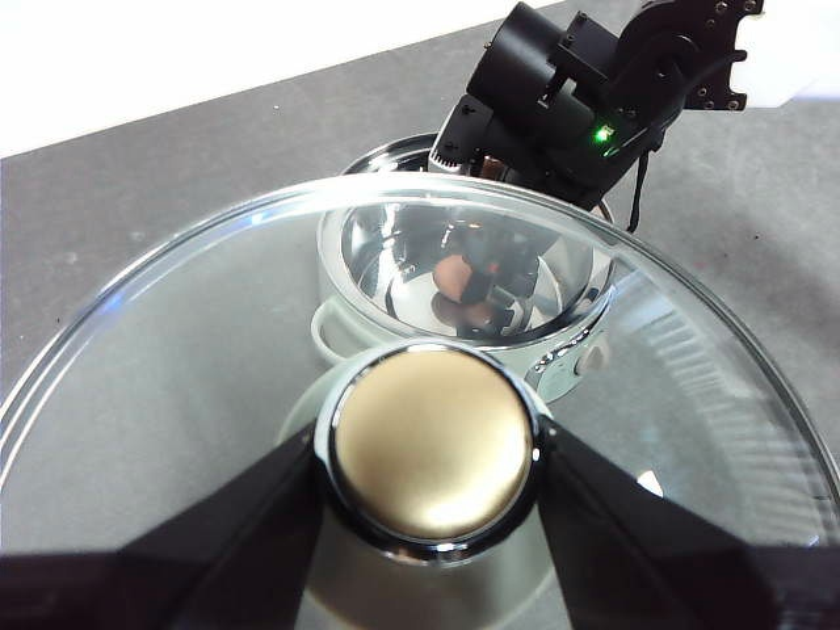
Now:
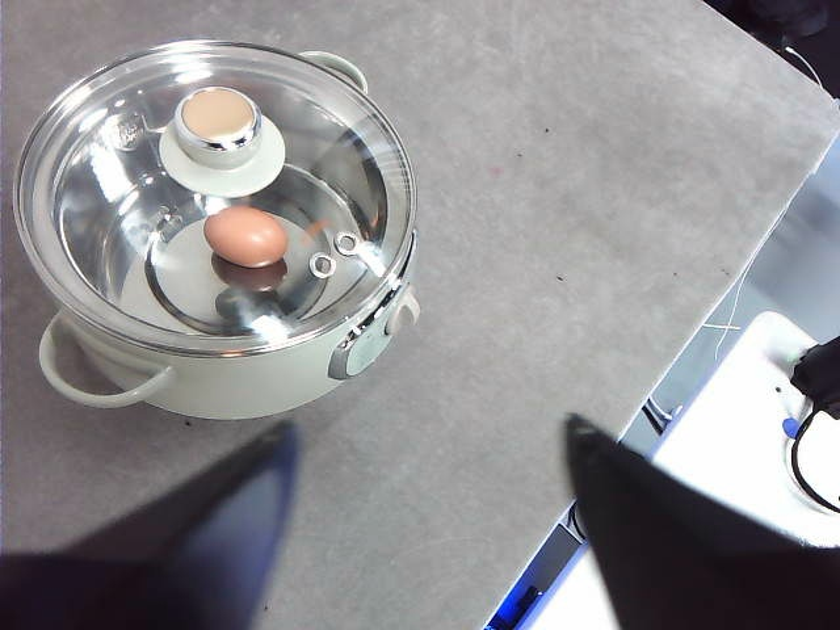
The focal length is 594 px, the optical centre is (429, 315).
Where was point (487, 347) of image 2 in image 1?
[673, 420]
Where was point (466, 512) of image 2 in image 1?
hidden
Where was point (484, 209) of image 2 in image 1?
hidden
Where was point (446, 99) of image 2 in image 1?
[656, 201]
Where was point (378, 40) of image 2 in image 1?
hidden
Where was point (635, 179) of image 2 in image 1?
out of view
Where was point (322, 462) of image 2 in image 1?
hidden
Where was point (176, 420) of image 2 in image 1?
hidden
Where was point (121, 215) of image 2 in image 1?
[378, 250]
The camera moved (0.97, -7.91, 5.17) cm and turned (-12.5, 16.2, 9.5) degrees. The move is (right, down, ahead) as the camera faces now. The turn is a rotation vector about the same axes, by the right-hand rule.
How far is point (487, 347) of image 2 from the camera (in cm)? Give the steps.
Same point in image 1: (673, 420)
Lens distortion: small
Without the rotation = (673, 420) rotated by (12.5, -16.2, -9.5) degrees = (494, 261)
Shift in y = 261 - 347 = -86 px
Pixels from centre = 261 - 315 = -54 px
Depth = (focal length * move down - pixels from centre * move ahead) / shift = (594 * (-7.91) - (-54) * 5.17) / (-86) = (-4698.54 - (-279.18)) / (-86) = -4419.36 / (-86) = 51.4 cm
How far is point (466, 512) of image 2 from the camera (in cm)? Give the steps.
Same point in image 1: hidden, so can't triangulate
Depth ≈ 45.4 cm
